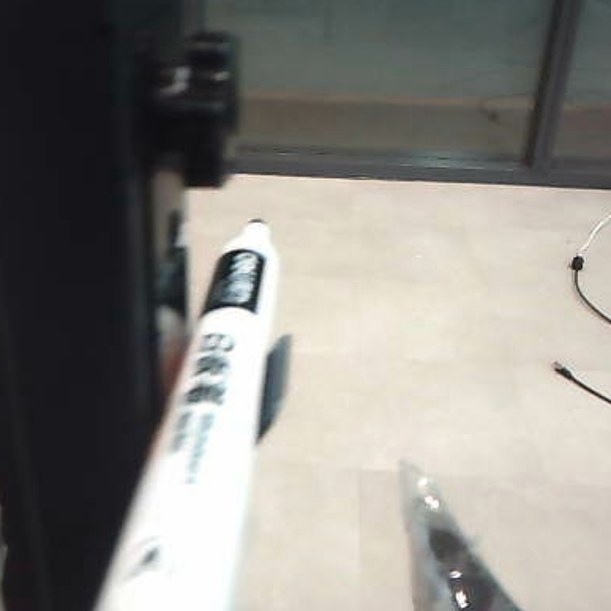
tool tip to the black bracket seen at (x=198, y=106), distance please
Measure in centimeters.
about 5 centimetres

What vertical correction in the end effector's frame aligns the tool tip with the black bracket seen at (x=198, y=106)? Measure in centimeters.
up by 4 centimetres

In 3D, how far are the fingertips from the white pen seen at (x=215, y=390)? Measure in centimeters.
about 3 centimetres

